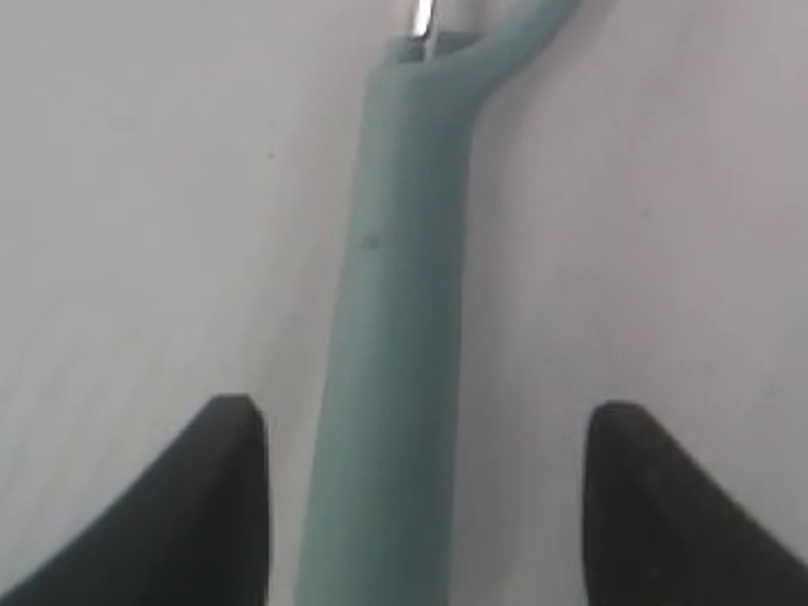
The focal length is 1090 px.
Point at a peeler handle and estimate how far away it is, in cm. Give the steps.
Position in the image: (374, 567)
Endpoints: (330, 369), (455, 383)
Span in pixels = √((455 - 330)² + (383 - 369)²) = 126 px
Actual span ≈ 2.0 cm
Distance from the camera = focal length · actual span / span in pixels = 1090 · 2.0 / 126 = 17.3 cm
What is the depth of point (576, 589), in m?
0.185
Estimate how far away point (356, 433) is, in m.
0.167
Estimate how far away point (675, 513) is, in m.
0.089
